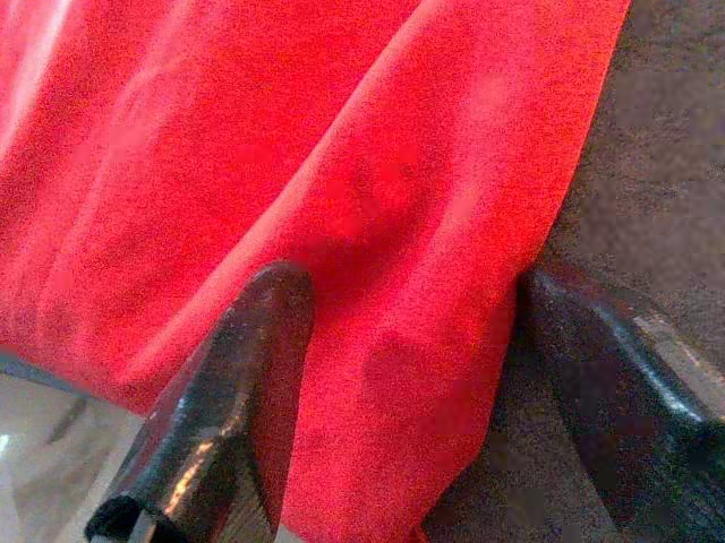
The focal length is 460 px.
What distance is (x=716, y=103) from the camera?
9.3 cm

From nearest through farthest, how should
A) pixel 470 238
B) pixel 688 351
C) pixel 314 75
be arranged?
pixel 688 351
pixel 470 238
pixel 314 75

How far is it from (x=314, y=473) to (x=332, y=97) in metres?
0.096

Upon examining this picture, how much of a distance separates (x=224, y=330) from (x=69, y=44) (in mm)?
139

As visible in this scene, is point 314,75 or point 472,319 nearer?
point 472,319

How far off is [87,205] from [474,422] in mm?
131

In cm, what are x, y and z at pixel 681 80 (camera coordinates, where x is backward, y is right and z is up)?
(-9.6, 6.8, 3.9)

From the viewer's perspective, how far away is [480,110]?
0.325 feet

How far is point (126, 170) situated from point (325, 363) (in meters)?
0.084

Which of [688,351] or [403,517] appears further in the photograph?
[403,517]

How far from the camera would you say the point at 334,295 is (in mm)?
112

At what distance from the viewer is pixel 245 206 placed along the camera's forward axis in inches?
5.06

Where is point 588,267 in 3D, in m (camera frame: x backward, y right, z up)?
(-0.097, 0.048, 0.000)

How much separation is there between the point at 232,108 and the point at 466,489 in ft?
0.381

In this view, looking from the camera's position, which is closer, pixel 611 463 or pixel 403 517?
pixel 611 463

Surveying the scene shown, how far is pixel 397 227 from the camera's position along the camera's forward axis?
0.108 meters

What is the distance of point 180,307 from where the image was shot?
0.130m

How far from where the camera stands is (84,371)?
0.136 metres

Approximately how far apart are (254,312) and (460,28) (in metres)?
0.076

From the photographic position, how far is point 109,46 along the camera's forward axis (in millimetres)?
148

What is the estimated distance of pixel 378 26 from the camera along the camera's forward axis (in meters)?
0.117

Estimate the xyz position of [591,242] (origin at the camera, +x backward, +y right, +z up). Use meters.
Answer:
(-0.098, 0.049, 0.005)

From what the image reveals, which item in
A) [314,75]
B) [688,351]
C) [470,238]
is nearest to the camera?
[688,351]
